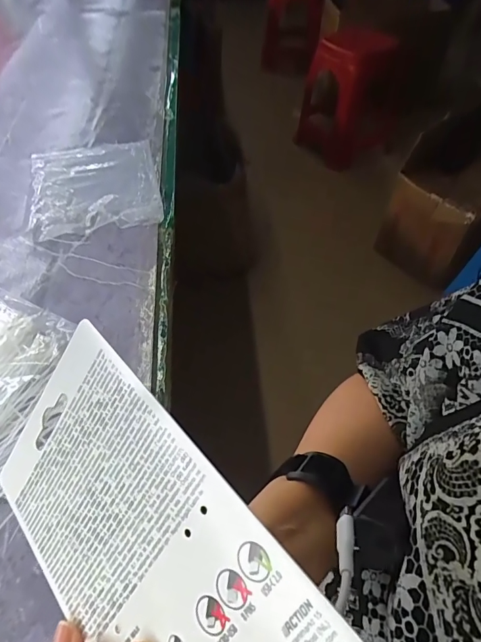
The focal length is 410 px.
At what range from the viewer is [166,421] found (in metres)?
0.149

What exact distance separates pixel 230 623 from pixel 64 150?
2.584ft

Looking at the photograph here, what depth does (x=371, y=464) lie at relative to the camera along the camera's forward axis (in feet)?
1.013

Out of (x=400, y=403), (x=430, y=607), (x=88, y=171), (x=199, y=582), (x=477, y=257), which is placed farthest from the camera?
(x=477, y=257)

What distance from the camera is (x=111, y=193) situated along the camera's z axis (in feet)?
2.116

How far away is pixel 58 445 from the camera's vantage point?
181mm

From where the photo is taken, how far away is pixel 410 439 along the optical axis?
1.060 feet

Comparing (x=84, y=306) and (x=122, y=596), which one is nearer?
(x=122, y=596)

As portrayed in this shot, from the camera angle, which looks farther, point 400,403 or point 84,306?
point 84,306

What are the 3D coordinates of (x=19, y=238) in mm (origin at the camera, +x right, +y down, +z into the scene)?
(-310, -115, 570)

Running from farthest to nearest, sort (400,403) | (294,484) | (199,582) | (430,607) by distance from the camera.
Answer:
(400,403)
(294,484)
(430,607)
(199,582)

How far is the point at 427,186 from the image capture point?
1.417 meters

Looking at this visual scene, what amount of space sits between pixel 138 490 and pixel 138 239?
464 millimetres

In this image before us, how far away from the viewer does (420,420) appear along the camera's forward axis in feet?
1.021

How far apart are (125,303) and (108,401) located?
1.137 feet

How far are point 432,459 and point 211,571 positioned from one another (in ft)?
0.532

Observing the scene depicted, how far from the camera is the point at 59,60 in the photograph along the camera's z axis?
38.29 inches

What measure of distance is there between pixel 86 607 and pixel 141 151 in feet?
2.274

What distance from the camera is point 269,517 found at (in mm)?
262

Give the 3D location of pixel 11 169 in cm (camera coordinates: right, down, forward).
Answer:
(-38.4, -25.3, 67.9)

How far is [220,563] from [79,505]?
72 mm

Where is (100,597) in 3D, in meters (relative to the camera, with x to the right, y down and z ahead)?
(-0.054, 0.107, 0.157)
